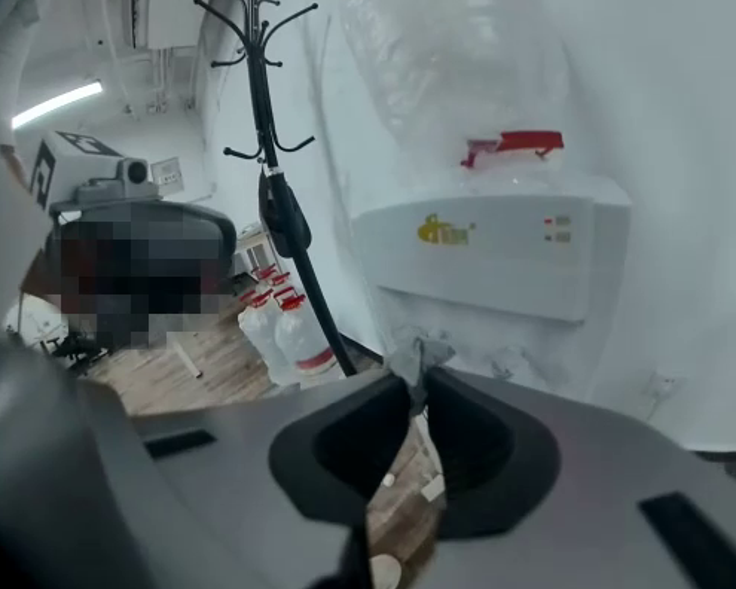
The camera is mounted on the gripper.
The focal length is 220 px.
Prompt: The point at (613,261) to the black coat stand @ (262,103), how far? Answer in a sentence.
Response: The direct distance between the point at (613,261) and the black coat stand @ (262,103) works out to 82.2 cm.

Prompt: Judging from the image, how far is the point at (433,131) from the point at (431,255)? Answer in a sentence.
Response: Measured point to point, the point at (433,131) and the point at (431,255) are 13.7 cm apart.

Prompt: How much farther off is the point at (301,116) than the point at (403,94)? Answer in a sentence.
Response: Subtracting the depth of the point at (403,94) from that of the point at (301,116) gives 54.8 cm.

